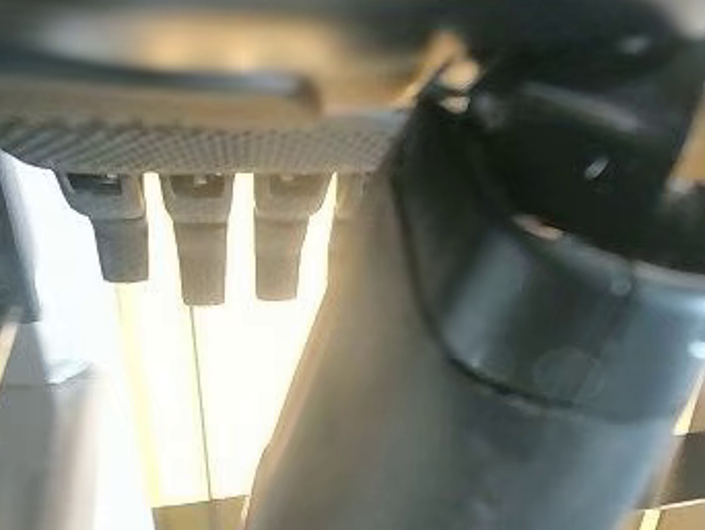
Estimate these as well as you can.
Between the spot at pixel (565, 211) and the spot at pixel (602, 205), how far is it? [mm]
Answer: 4 millimetres
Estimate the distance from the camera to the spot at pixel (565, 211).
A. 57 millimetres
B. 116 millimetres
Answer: A. 57 millimetres
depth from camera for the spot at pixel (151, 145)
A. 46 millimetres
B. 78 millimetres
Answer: B. 78 millimetres
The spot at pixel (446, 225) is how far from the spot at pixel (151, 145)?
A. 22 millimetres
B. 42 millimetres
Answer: B. 42 millimetres
